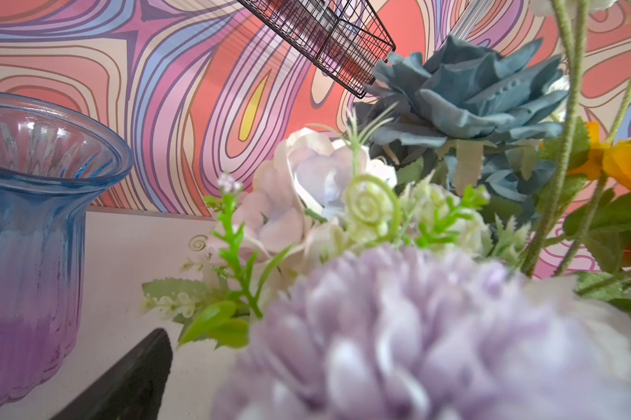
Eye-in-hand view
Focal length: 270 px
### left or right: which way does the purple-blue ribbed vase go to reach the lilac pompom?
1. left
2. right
2. right

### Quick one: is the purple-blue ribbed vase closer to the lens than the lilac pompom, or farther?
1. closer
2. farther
2. farther

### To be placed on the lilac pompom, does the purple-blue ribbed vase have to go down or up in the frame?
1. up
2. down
2. down

